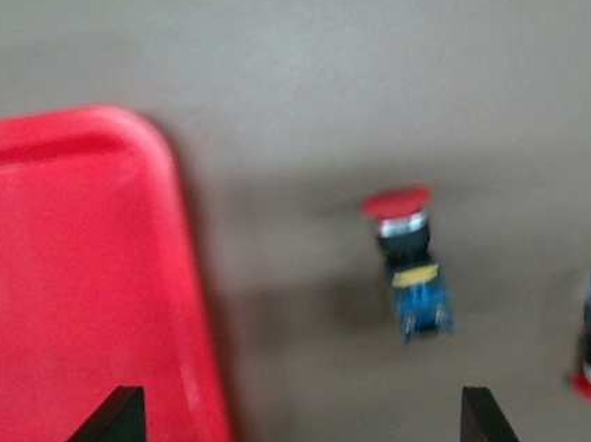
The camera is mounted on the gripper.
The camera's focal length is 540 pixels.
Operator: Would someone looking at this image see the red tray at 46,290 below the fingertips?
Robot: no
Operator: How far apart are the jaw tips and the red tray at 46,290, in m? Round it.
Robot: 0.21 meters
